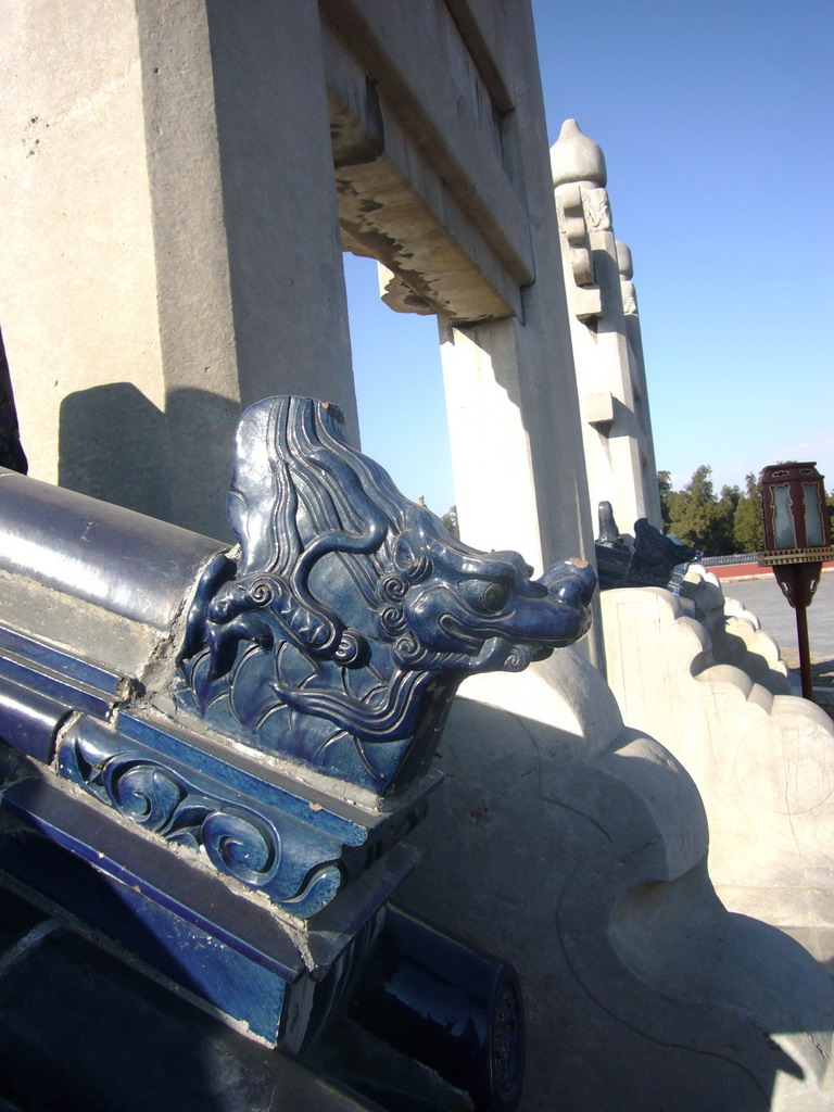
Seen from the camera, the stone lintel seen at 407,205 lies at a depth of three hundred twenty-three centimetres.
